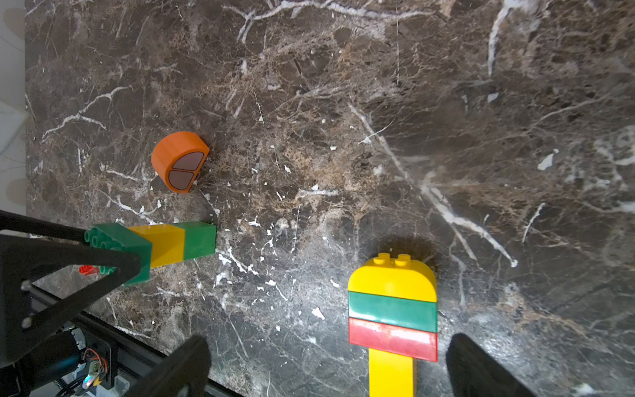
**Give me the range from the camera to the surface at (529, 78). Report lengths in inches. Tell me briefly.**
In this image, the depth of the surface at (529, 78) is roughly 6.5 inches.

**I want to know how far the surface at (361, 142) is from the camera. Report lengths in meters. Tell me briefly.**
In camera coordinates, the surface at (361, 142) has a depth of 0.219 meters.

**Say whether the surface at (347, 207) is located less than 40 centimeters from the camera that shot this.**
Yes

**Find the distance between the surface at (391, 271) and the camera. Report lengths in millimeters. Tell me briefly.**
The surface at (391, 271) lies at roughly 176 millimeters from the camera.

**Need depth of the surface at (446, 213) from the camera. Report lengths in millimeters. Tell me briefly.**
Seen from the camera, the surface at (446, 213) lies at a depth of 188 millimeters.

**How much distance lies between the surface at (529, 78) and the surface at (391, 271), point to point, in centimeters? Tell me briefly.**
The distance of the surface at (529, 78) from the surface at (391, 271) is about 15.5 centimeters.

